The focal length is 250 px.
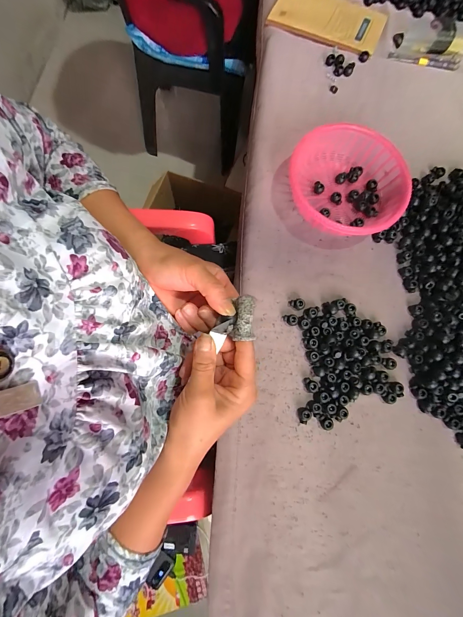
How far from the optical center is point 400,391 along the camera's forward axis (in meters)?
0.334

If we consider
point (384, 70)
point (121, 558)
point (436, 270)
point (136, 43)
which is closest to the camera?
point (121, 558)

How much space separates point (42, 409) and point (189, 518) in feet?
0.875

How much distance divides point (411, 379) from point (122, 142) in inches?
48.06

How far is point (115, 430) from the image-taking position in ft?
0.593

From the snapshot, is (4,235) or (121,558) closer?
(4,235)

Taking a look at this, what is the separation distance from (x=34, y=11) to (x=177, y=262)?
67.37 inches

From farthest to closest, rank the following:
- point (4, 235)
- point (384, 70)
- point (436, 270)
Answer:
point (384, 70)
point (436, 270)
point (4, 235)

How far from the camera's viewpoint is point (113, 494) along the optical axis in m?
0.174

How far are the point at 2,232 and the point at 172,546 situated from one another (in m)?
0.782

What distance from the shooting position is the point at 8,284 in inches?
6.01

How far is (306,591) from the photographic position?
0.291m

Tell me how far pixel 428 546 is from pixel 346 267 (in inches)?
14.48

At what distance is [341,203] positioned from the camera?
1.277 ft

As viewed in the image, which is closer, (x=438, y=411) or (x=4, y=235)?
(x=4, y=235)

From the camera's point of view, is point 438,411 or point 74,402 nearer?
point 74,402

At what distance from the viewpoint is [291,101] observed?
1.415ft

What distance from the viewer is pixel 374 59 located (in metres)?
0.483

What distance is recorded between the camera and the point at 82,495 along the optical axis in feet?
0.535

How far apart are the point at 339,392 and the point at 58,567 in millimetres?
308

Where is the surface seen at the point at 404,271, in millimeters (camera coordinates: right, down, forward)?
(261, -56, 379)

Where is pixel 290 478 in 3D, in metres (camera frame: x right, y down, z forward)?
(0.074, 0.212, 0.313)

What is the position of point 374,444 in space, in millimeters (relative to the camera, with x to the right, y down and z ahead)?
(188, 179, 330)
